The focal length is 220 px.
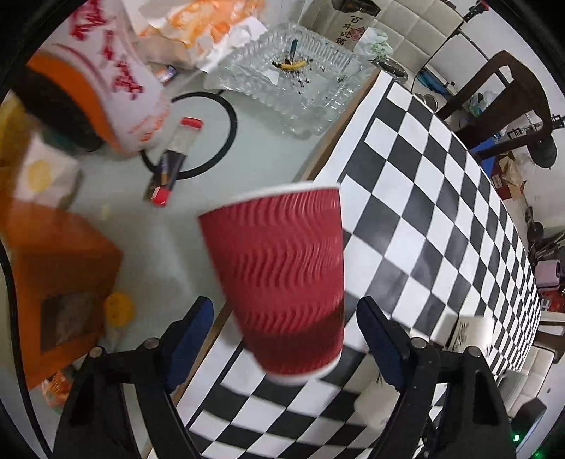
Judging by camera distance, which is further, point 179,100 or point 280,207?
point 179,100

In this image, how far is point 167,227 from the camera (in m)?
0.228

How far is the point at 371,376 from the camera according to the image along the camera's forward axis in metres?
0.175

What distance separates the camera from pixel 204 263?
0.229 metres

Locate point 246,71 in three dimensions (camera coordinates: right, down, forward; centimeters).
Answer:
(-5.4, -24.1, 24.0)

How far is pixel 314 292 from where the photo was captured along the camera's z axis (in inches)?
3.67

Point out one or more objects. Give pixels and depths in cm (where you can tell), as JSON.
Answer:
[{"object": "red ribbed paper cup", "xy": [283, 275], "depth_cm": 8.7}, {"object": "lighter", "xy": [175, 162], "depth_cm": 22.0}, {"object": "glass ashtray", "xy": [293, 78]}]

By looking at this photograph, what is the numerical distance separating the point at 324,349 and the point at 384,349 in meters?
0.033

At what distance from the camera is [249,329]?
0.335 ft

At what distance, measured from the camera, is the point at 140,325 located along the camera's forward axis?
204mm

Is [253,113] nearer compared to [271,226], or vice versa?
[271,226]

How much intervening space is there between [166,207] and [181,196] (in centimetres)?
2.3

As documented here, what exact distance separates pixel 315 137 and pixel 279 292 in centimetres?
23.3

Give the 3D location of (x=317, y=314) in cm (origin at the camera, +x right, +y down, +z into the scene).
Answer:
(1.5, 3.5, 9.5)

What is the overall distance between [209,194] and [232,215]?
17.2cm

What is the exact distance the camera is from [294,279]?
8.9 cm

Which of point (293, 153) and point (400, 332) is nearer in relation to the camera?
point (400, 332)

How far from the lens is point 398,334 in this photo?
7.5 cm
